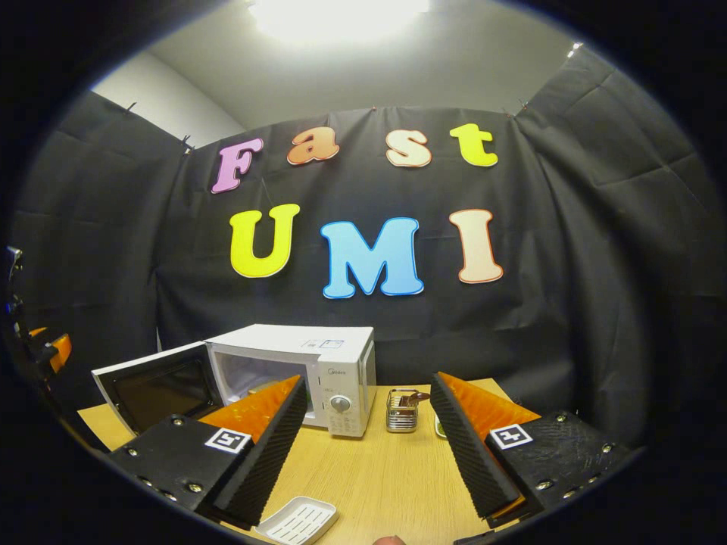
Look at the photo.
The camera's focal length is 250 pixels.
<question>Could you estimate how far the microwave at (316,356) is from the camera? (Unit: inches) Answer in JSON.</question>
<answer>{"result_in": 18.4}</answer>
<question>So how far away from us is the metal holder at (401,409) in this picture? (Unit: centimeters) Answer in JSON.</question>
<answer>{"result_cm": 46.4}</answer>
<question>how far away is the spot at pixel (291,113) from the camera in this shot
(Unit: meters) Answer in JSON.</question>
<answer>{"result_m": 1.903}</answer>
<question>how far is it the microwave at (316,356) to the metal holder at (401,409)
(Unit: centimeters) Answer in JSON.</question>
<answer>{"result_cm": 24.3}</answer>
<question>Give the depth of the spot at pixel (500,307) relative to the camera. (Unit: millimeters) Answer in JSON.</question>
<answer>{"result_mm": 736}</answer>
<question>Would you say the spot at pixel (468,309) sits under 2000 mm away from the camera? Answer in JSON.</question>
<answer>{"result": true}</answer>
